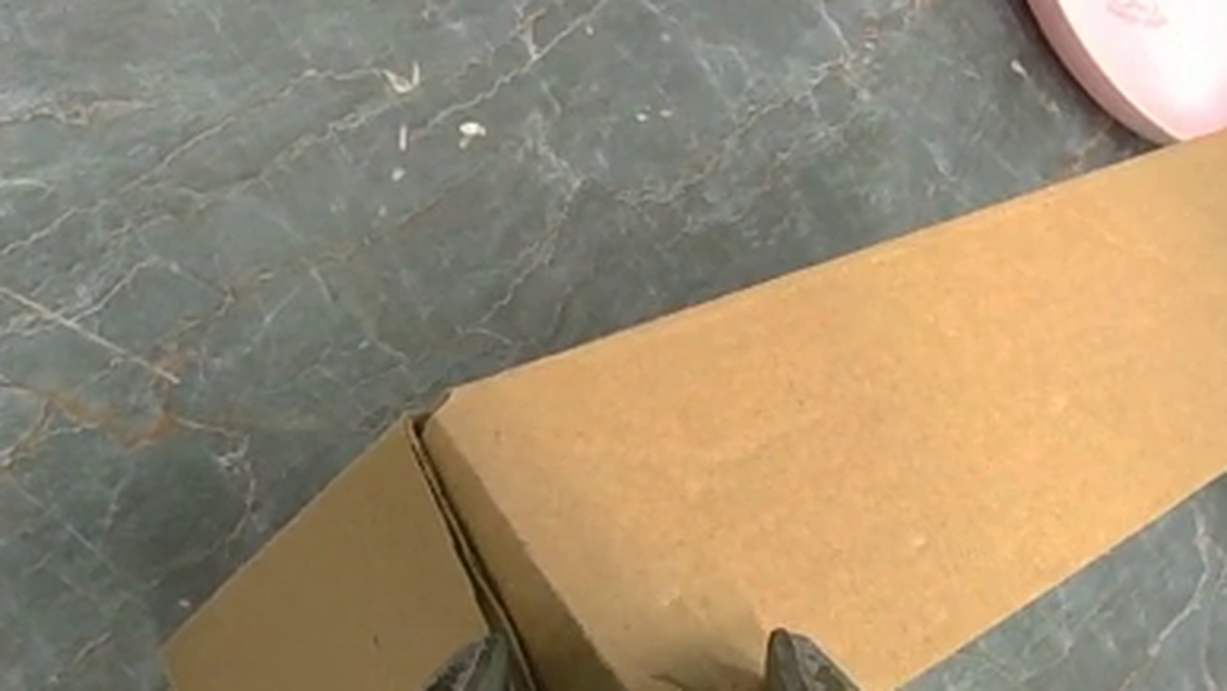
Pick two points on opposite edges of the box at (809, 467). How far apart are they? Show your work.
Actual size ≈ 5.9 cm
Edge pixels: (722, 303), (918, 670)
Size in the image = √((918 − 722)² + (670 − 303)²) = 416 px
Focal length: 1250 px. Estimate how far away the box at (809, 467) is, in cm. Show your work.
Distance = focal length × actual size ÷ size in the image = 1250 × 5.9 ÷ 416 = 17.7 cm
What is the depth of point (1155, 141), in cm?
54.4
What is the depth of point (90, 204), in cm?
31.4
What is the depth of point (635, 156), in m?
0.409
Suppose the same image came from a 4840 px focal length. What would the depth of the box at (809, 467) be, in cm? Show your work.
Distance = focal length × actual size ÷ size in the image = 4840 × 5.9 ÷ 416 = 68.6 cm
